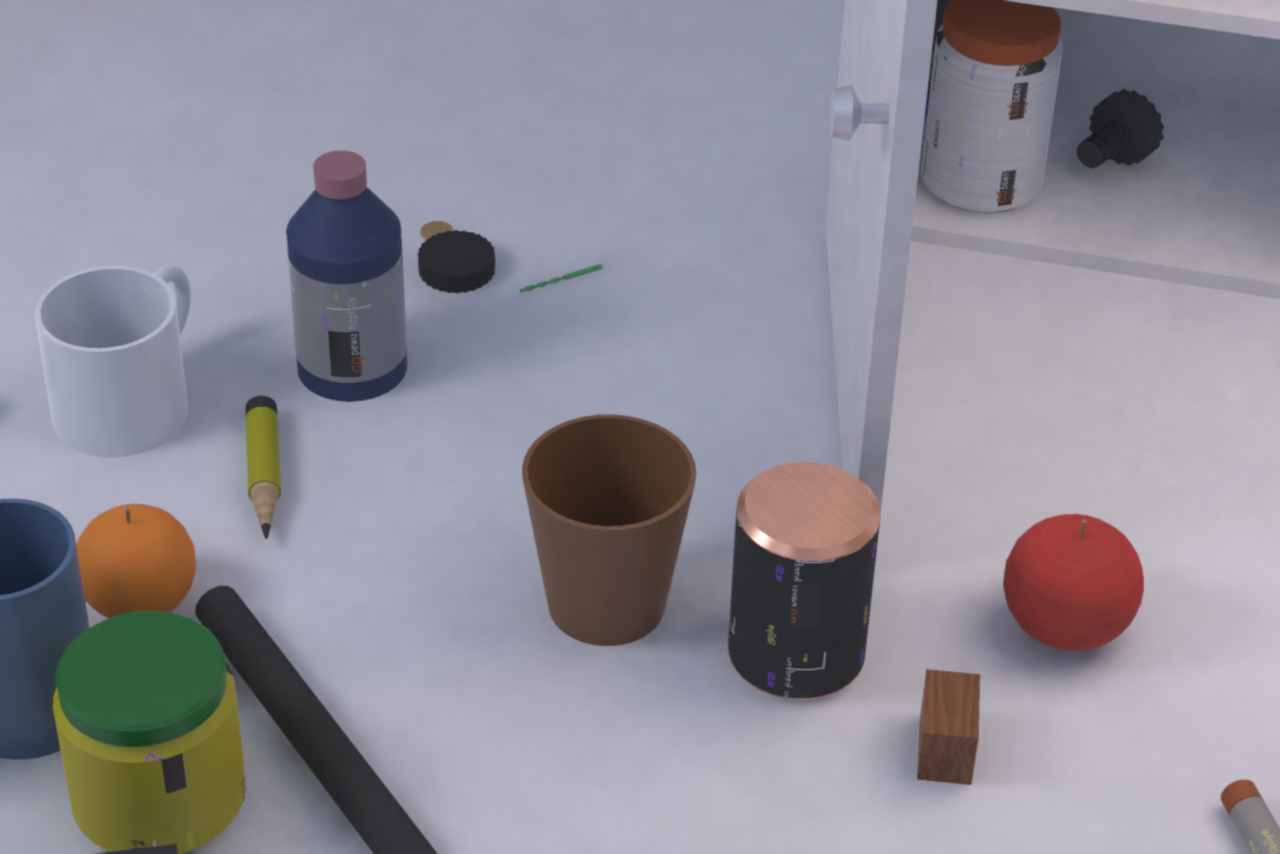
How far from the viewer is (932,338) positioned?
1632mm

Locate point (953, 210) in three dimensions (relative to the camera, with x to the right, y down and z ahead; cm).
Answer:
(20.4, -14.1, 171.5)

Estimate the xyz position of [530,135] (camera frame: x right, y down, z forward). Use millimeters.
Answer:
(-74, -198, 1791)

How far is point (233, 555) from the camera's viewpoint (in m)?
1.47

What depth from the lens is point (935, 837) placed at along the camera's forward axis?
1.33 metres

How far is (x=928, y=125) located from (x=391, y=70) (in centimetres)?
39.2

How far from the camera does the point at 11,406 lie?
5.131 ft

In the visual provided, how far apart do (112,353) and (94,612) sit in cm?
15.0

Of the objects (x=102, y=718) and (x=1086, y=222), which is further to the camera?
(x=1086, y=222)

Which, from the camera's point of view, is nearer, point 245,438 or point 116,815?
point 116,815

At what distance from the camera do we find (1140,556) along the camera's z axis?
148.7 centimetres

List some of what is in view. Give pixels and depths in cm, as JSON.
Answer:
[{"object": "jar", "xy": [149, 732], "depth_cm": 124.5}, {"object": "cap", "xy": [456, 261], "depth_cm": 165.9}]

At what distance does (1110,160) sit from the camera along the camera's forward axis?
176.2 centimetres

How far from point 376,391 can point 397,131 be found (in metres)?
0.28

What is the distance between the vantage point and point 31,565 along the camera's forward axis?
1360mm

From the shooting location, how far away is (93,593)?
139.8 cm

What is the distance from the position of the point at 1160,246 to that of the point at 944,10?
0.21m

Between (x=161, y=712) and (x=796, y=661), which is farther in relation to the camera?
(x=796, y=661)
